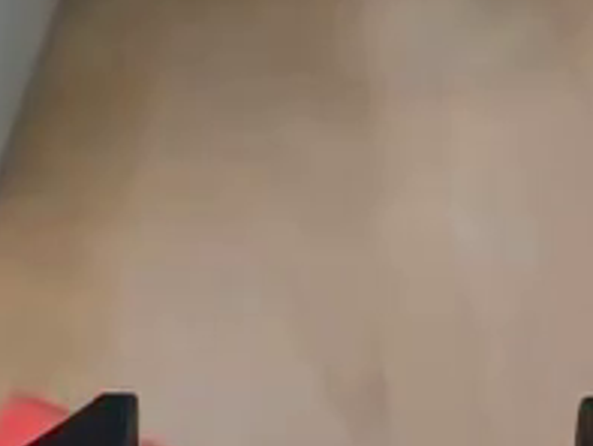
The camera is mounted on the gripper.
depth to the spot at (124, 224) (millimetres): 185
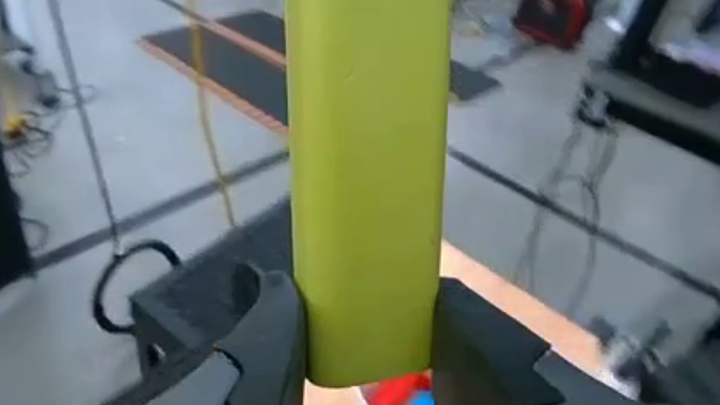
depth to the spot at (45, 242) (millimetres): 1798
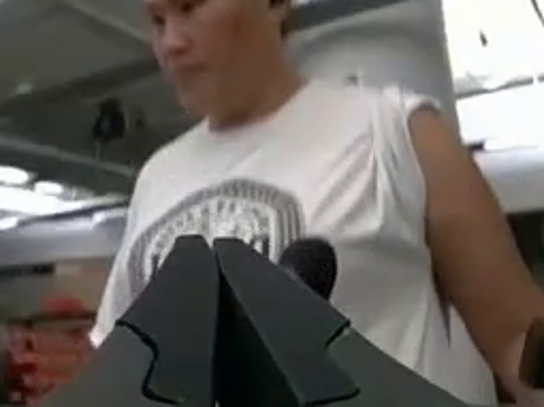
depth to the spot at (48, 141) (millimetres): 5140
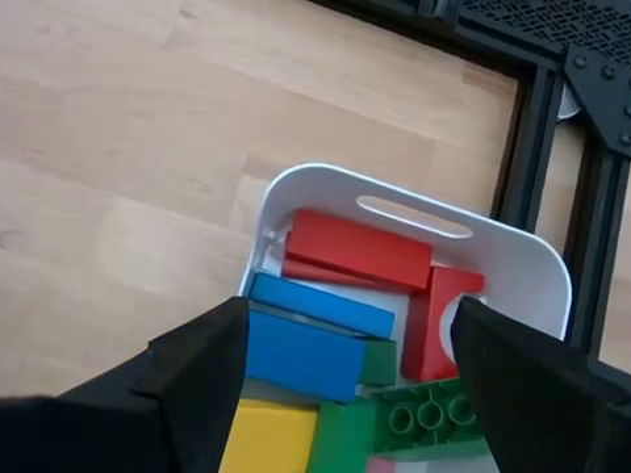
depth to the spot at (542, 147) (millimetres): 260
